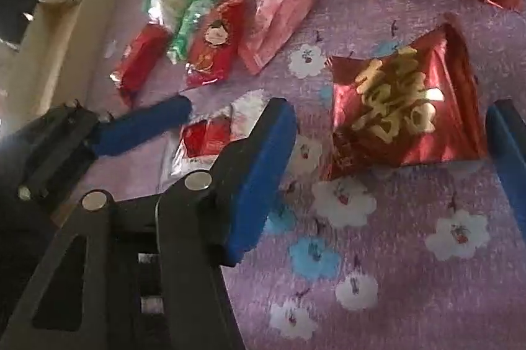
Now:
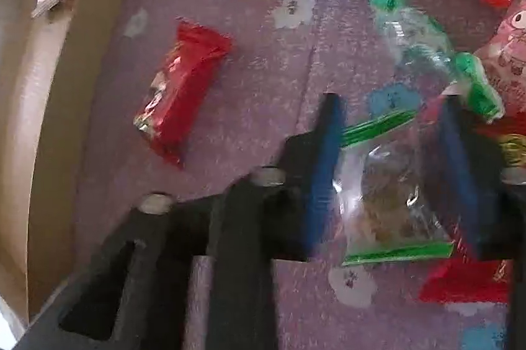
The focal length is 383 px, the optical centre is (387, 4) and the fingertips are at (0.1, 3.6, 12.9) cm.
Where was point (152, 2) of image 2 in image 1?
[120, 33]
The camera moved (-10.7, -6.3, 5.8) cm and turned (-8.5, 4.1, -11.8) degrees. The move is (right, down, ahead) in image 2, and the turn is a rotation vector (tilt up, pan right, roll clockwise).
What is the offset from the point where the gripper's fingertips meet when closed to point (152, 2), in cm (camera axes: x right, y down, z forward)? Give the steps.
In image 1: (120, 33)
Lens distortion: too large to triangulate
Depth ~ 19.0 cm
Right of the camera ~ -13.5 cm
Down from the camera ~ -0.1 cm
From the fingertips = (right, down, depth) - fingertips = (-13.5, -0.1, 19.0) - (0.1, 3.6, 12.9) = (-13.6, -3.7, 6.1) cm
Between the fingers? no
